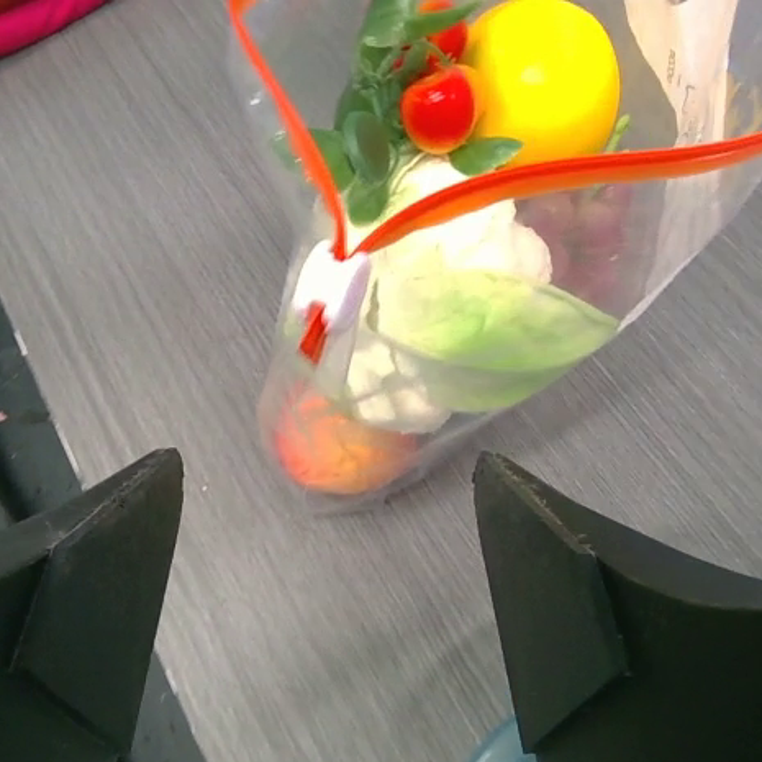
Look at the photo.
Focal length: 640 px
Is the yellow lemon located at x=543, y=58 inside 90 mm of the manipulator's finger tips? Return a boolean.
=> false
